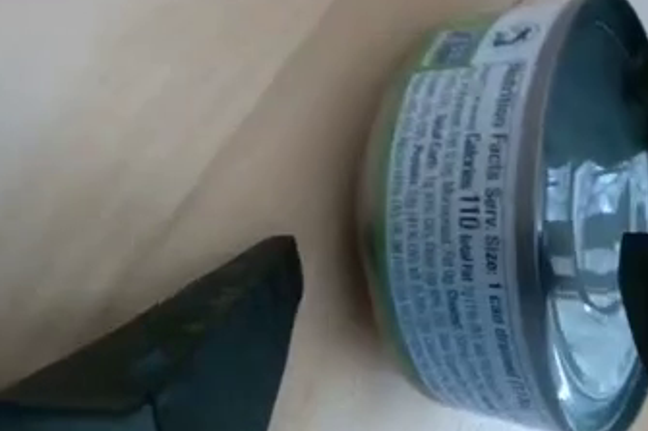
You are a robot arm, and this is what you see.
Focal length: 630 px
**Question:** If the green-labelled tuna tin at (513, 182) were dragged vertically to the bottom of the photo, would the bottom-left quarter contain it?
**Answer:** no

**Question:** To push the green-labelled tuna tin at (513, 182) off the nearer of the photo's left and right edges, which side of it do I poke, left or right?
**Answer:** left

